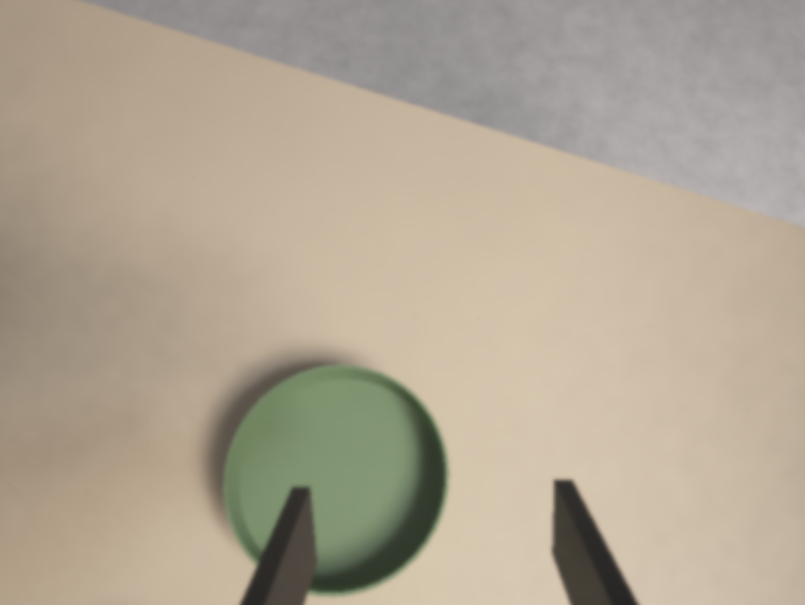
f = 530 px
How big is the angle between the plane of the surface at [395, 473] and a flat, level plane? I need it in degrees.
~0°

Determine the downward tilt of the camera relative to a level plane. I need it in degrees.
~67°

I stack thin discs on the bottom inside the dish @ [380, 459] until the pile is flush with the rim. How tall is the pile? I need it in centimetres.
~2.1 cm

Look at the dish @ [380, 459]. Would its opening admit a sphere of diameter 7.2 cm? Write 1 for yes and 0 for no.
1

